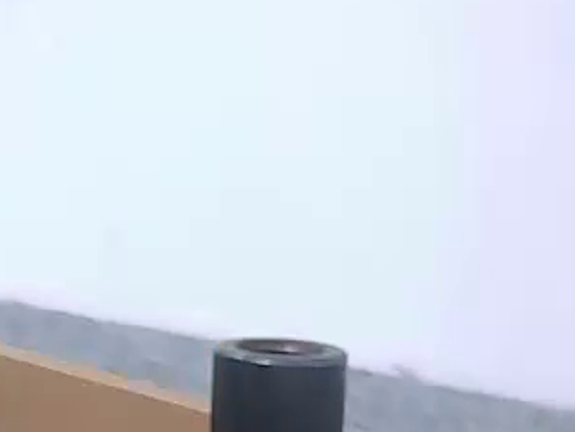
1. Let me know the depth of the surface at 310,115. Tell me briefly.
38.3 cm from the camera.
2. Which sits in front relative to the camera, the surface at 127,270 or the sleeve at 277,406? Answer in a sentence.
The closer one is the sleeve at 277,406.
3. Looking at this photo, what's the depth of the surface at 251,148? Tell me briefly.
Looks like 39.1 cm.
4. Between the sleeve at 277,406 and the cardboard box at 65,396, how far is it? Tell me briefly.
roughly 18.7 cm
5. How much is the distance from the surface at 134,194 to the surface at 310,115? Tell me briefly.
Estimated: 9.1 cm.
